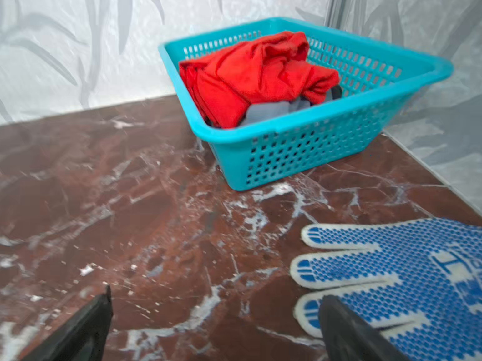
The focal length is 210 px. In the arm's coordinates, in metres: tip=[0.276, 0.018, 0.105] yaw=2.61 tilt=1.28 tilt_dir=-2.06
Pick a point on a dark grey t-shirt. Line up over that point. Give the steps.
Dark grey t-shirt: pixel (274, 110)
Spot straight below the gripper: (228, 352)
Error right in the image ~ 0.070 m
Error up in the image ~ 0.181 m
Image right, in the arm's axes = (cos(yaw), sin(yaw)) = (cos(2.61), sin(2.61)) = (-0.862, 0.507)
Image up, in the arm's axes = (-sin(yaw), cos(yaw)) = (-0.507, -0.862)
Move = error right * image right + error up * image up = 0.070 * (-0.862, 0.507) + 0.181 * (-0.507, -0.862) = (-0.152, -0.121) m
Goal = tip + move = (0.276, 0.018) + (-0.152, -0.121) = (0.124, -0.103) m
Distance to move = sqrt((-0.152)**2 + (-0.121)**2) = 0.194 m
Already lined up (within 0.02 m)? 0.194 >= 0.02, so no
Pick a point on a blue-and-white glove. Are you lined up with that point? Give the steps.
Blue-and-white glove: pixel (426, 280)
Spot straight below the gripper: (228, 352)
Error right in the image ~ 0.165 m
Error up in the image ~ 0.037 m
Image right, in the arm's axes = (cos(yaw), sin(yaw)) = (cos(2.61), sin(2.61)) = (-0.862, 0.507)
Image up, in the arm's axes = (-sin(yaw), cos(yaw)) = (-0.507, -0.862)
Move = error right * image right + error up * image up = 0.165 * (-0.862, 0.507) + 0.037 * (-0.507, -0.862) = (-0.161, 0.052) m
Goal = tip + move = (0.276, 0.018) + (-0.161, 0.052) = (0.115, 0.070) m
Distance to move = sqrt((-0.161)**2 + 0.052**2) = 0.169 m
Lined up (within 0.02 m)? 0.169 >= 0.02, so no
